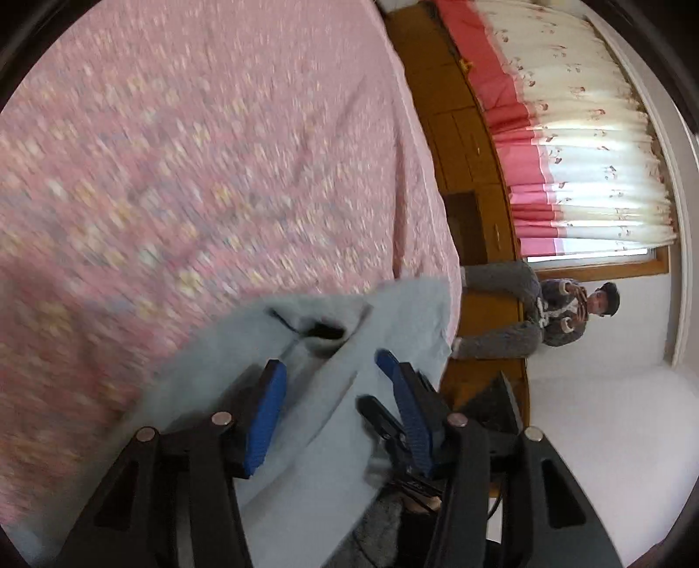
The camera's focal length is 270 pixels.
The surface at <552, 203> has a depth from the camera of 1504 mm.
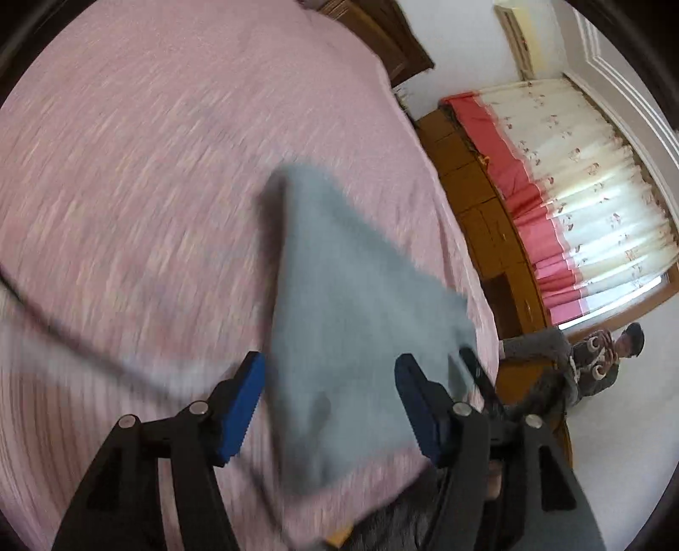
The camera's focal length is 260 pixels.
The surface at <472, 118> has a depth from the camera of 1837 mm.
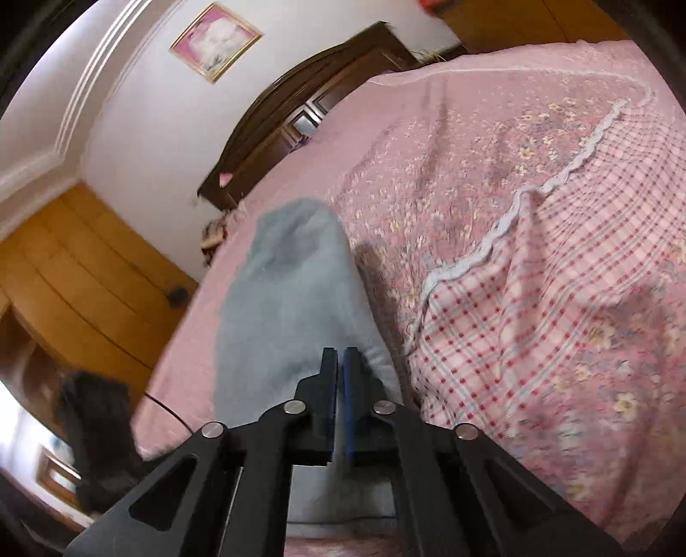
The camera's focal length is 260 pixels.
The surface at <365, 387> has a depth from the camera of 87 mm.
